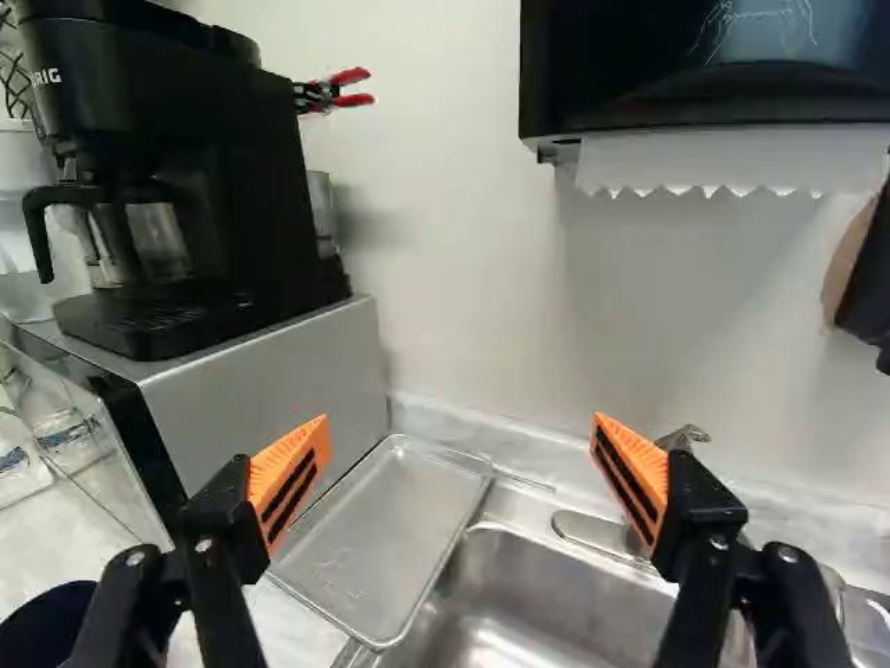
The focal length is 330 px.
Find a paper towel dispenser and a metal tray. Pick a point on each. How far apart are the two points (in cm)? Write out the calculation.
Paper towel dispenser: pixel (709, 84), depth: about 20.6 cm
Metal tray: pixel (381, 535), depth: about 51.3 cm
Difference across the image: about 53.8 cm
Depth difference = 51.3 - 20.6 = 30.7 cm
Total distance = sqrt(difference across the image^2 + depth difference^2) = sqrt(53.8^2 + 30.7^2) = 61.9 cm
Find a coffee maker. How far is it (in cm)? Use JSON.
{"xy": [168, 181], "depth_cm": 37.4}
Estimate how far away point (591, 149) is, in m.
0.278
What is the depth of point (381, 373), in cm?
63.6
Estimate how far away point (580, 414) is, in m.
0.569
